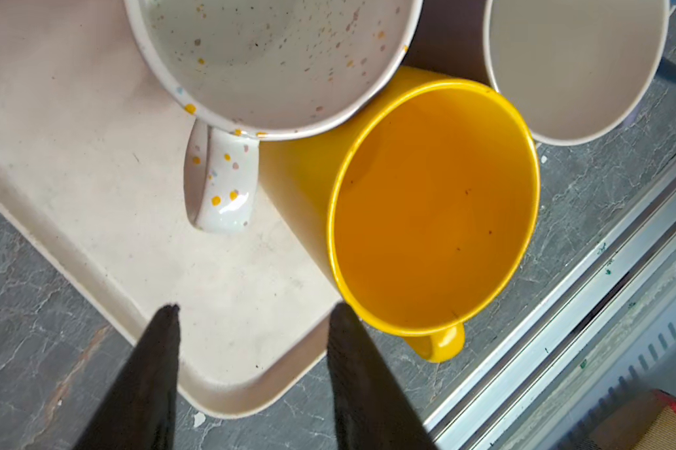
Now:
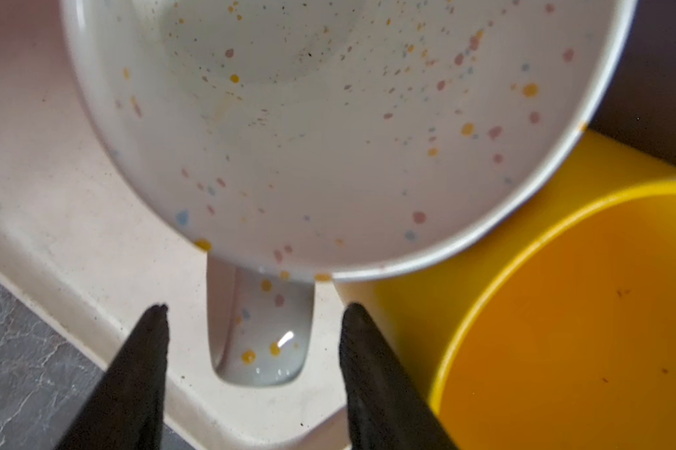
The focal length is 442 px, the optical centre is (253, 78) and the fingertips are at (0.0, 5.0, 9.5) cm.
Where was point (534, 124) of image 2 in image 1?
[382, 51]
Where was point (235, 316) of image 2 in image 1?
[208, 175]
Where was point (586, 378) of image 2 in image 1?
[446, 251]
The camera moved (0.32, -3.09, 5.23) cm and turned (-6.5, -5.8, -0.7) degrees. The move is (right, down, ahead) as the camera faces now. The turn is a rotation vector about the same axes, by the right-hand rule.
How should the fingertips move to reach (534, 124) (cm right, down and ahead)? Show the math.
In image 1: (382, 51)
Lens distortion: small
Corrected for the turn = (382, 51) rotated by (6.5, 5.8, 0.7) degrees = (435, 0)
Parallax in y = 0 − 124 = -124 px
Pixels from centre = 0 − 78 = -78 px
Depth = (focal length × move down − pixels from centre × move ahead) ÷ parallax = (442 × (-3.09) − (-78) × 5.23) ÷ (-124) = (-1365.78 − (-407.94)) ÷ (-124) = -957.84 ÷ (-124) = 7.7 cm
Right of the camera = (x − centre x) × depth ÷ focal length = (534 − 253) × 7.7 ÷ 442 = 4.9 cm
Down from the camera = (y − centre y) × depth ÷ focal length = (124 − 78) × 7.7 ÷ 442 = 0.8 cm
From the fingertips = (right, down, depth) − fingertips = (4.9, 0.8, 7.7) − (0.0, 5.0, 9.5) = (4.9, -4.2, -1.8) cm
If I closed now, would that point be between the fingertips? no
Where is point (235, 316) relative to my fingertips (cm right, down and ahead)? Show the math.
In image 1: (208, 175)
Lens distortion: small
Corrected for the turn = (208, 175) rotated by (6.5, 5.8, 0.7) degrees = (252, 123)
Parallax in y = 123 − 316 = -193 px
Pixels from centre = 123 − 78 = 45 px
Depth = (focal length × move down − pixels from centre × move ahead) ÷ parallax = (442 × (-3.09) − 45 × 5.23) ÷ (-193) = (-1365.78 − 235.35) ÷ (-193) = -1601.13 ÷ (-193) = 8.3 cm
Right of the camera ≈ -0.3 cm
Down from the camera ≈ 4.2 cm
From the fingertips = (right, down, depth) − fingertips = (-0.3, 4.2, 8.3) − (0.0, 5.0, 9.5) = (-0.3, -0.8, -1.2) cm
If I closed now, would that point be between the fingertips? maybe
